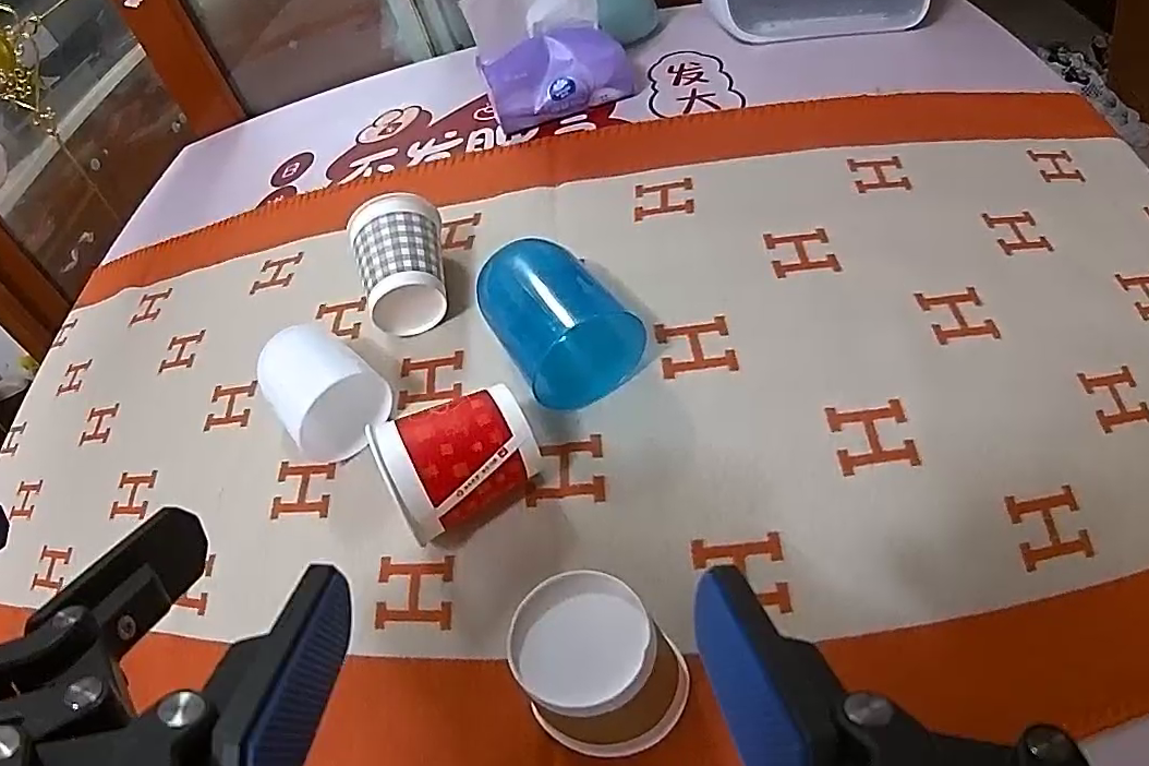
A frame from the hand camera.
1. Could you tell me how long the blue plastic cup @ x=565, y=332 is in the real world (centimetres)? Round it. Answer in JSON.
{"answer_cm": 11}
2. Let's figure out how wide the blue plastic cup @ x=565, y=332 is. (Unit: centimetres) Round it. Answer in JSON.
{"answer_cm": 7}
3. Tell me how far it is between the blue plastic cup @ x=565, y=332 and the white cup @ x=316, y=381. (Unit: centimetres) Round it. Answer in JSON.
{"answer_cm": 15}
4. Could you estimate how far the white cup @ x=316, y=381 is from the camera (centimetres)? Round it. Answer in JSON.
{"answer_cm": 39}
